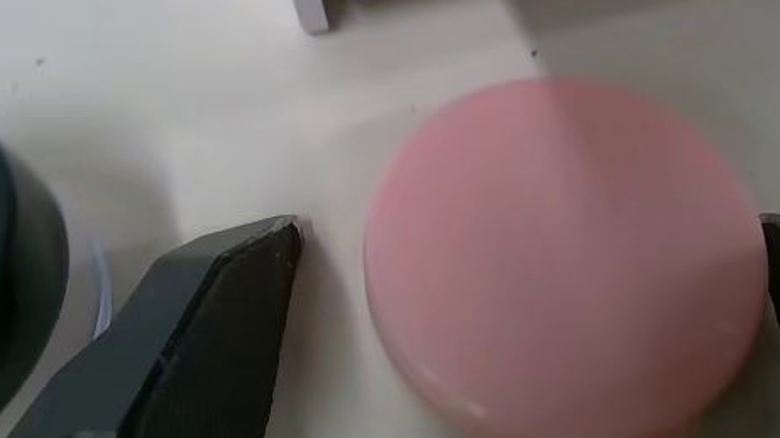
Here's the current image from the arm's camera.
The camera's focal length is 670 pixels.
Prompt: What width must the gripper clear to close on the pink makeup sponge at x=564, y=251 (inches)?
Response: 2.0

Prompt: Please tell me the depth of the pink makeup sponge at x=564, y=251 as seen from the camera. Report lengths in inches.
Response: 3.3

